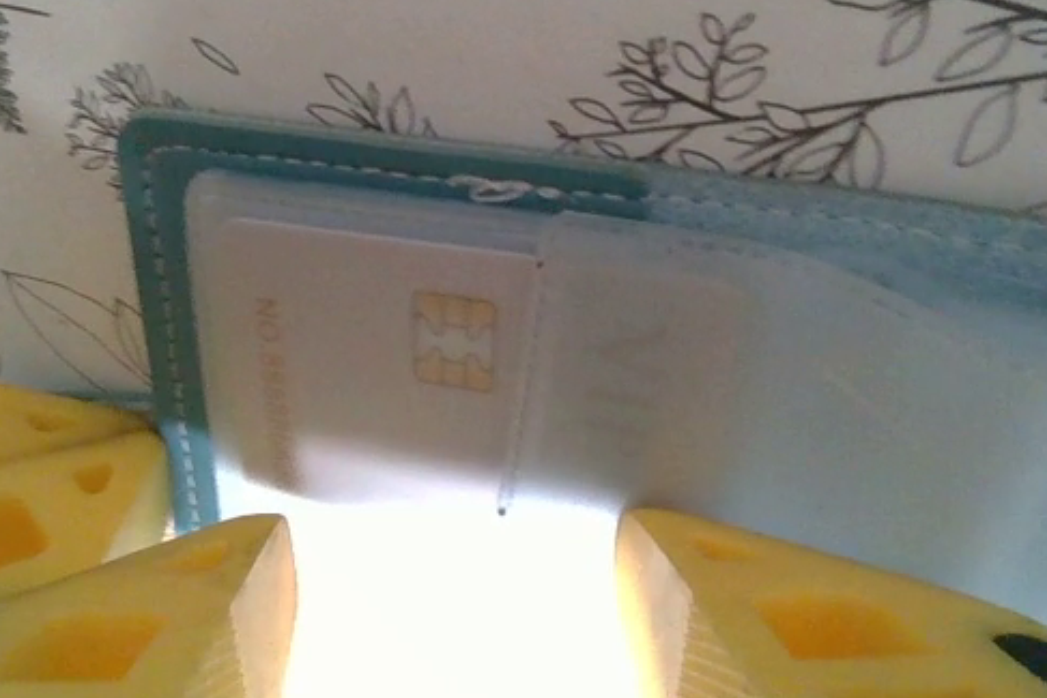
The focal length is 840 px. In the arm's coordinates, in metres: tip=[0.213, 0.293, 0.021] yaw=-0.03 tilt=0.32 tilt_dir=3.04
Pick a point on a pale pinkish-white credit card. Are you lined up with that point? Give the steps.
Pale pinkish-white credit card: at (370, 370)
Where the gripper would land: (472, 524)
Error right in the image ≈ -0.012 m
Error up in the image ≈ 0.020 m
Image right, in the arm's axes = (cos(yaw), sin(yaw)) = (cos(-0.03), sin(-0.03)) = (1.000, -0.030)
Image up, in the arm's axes = (-sin(yaw), cos(yaw)) = (0.030, 1.000)
Move = error right × image right + error up × image up = -0.012 × (1.000, -0.030) + 0.020 × (0.030, 1.000) = (-0.011, 0.020) m
Goal = tip + move = (0.213, 0.293) + (-0.011, 0.020) = (0.202, 0.313) m
Distance to move = √((-0.011)² + 0.020²) = 0.023 m
Lined up (within 0.02 m)? 0.023 ≥ 0.02, so no
